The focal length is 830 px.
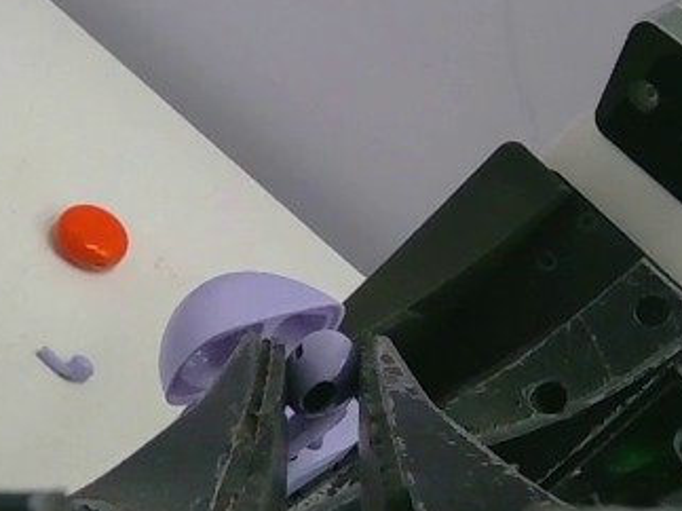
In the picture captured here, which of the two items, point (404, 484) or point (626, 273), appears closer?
point (404, 484)

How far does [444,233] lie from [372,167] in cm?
53.9

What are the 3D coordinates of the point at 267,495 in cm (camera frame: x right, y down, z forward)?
(-0.8, 2.6, 9.1)

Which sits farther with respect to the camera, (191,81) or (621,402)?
(191,81)

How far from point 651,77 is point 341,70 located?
532 millimetres

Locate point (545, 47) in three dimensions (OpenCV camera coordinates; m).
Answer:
(0.164, -0.167, 0.667)

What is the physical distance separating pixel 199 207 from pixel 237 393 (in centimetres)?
56.7

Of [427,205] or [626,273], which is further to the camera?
[427,205]

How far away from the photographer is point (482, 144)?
0.712m

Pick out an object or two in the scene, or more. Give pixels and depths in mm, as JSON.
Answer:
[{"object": "loose purple earbud", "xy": [74, 368], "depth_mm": 476}]

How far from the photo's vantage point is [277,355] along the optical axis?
13.1 centimetres

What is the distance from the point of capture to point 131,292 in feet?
1.820

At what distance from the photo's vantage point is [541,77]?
67.7 cm

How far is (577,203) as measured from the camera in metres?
0.222

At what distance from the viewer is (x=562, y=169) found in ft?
0.767

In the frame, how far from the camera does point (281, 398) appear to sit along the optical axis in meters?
0.114

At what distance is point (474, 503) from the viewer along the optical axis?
0.076 m

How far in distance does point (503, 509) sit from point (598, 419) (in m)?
0.141
